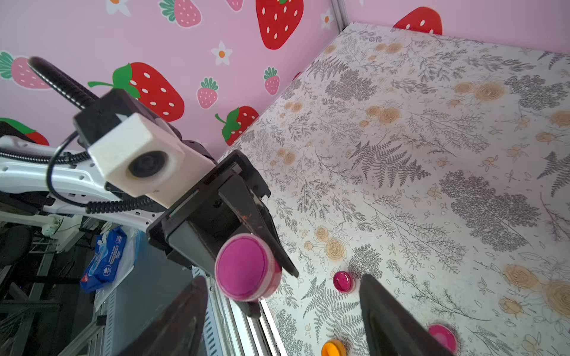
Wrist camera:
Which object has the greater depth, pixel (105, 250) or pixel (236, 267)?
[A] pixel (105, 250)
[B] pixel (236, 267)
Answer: [A]
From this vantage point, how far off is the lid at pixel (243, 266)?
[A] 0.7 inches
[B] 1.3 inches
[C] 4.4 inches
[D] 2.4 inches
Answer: [C]
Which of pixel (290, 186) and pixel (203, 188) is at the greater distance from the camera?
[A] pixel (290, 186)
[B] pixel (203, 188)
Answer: [A]
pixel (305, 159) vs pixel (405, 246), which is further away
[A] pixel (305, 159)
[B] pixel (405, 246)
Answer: [A]
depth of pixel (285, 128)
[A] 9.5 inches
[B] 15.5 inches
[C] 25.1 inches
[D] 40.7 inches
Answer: [C]
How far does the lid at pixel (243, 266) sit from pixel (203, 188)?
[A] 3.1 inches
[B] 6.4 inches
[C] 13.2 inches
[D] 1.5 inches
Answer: [A]
